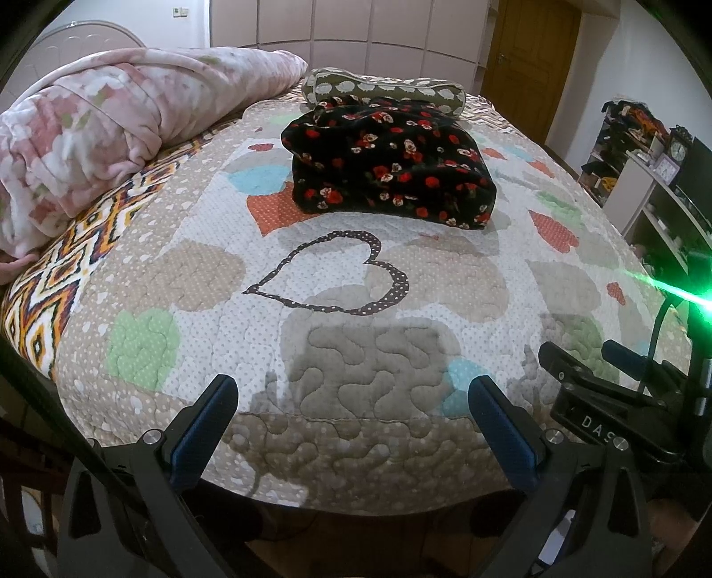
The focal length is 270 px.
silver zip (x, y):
not found
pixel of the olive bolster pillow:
column 386, row 89
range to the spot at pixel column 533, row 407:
16 cm
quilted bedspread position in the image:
column 214, row 284
